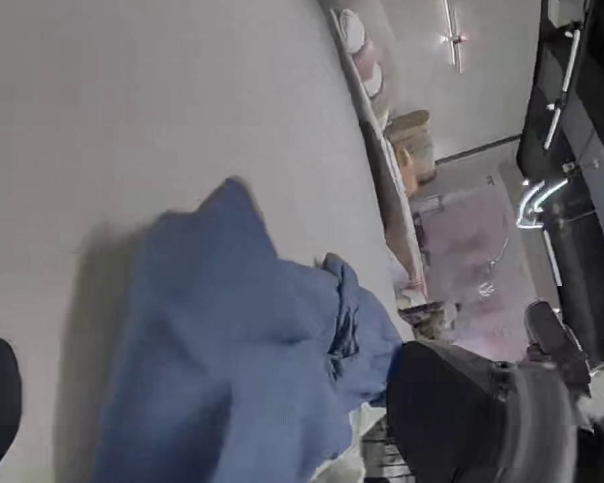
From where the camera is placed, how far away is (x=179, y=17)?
204 millimetres

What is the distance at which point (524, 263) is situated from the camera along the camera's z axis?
6246 mm

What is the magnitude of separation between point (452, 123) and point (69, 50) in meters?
5.708

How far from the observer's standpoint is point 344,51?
2.556 meters

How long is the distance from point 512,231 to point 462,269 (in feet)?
3.800

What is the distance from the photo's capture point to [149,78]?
164 millimetres

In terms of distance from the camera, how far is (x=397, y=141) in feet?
16.509

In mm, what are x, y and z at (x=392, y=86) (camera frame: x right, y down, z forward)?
(1046, -1633, 3886)

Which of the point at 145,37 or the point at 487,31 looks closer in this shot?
the point at 145,37

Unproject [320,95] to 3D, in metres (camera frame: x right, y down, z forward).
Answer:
(0.039, -0.254, 0.637)

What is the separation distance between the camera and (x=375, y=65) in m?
3.207

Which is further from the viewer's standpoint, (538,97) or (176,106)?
(538,97)

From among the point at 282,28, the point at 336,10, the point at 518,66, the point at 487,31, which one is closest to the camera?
the point at 282,28

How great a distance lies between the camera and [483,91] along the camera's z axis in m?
4.503

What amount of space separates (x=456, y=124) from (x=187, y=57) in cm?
568.2

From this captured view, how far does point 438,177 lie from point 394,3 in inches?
157.76

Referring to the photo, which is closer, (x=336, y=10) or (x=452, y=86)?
(x=336, y=10)

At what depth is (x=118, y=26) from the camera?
5.66 inches

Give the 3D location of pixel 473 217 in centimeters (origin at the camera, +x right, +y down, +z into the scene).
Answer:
(326.9, -33.9, 686.9)

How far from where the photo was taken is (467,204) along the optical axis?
22.818 ft

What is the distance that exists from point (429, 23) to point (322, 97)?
354.7 cm

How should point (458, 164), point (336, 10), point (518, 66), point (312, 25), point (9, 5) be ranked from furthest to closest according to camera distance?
1. point (458, 164)
2. point (518, 66)
3. point (336, 10)
4. point (312, 25)
5. point (9, 5)

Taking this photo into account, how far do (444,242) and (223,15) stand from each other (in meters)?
7.351
